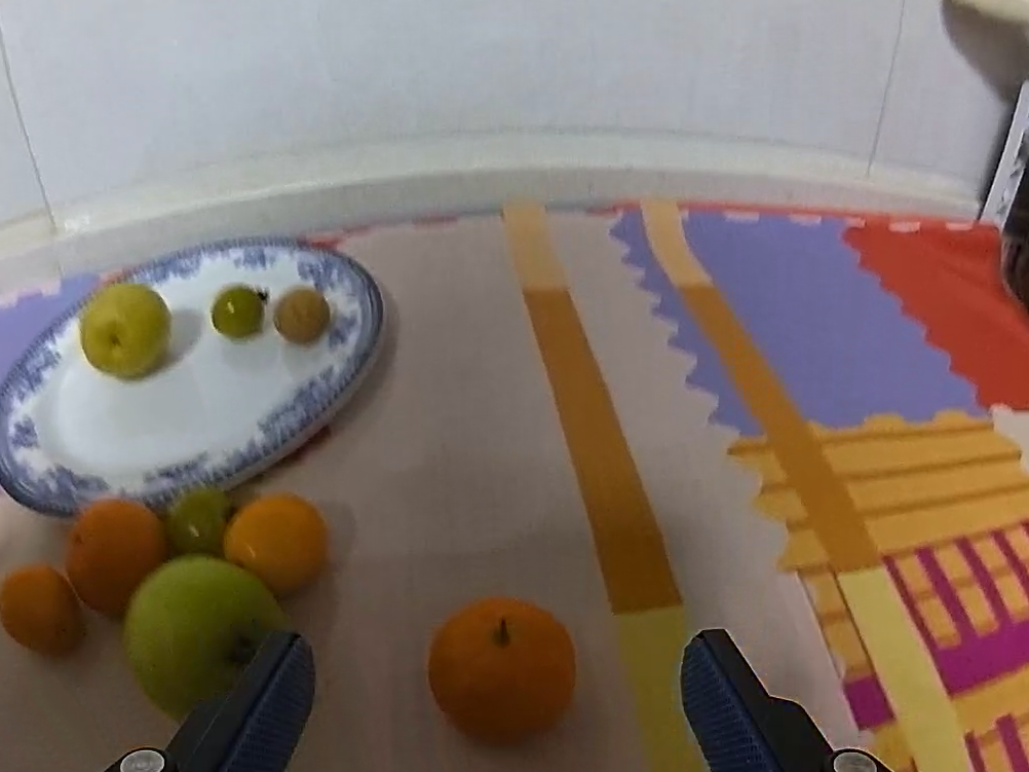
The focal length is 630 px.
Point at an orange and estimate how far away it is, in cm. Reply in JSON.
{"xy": [502, 659], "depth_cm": 15.5}
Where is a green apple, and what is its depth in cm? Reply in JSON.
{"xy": [200, 618], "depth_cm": 15.0}
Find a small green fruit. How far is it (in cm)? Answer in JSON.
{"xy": [194, 520], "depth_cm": 19.8}
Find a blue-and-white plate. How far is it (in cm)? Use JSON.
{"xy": [75, 437], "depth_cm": 25.6}
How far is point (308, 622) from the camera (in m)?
0.20
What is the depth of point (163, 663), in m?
0.14
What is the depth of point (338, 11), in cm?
27.9
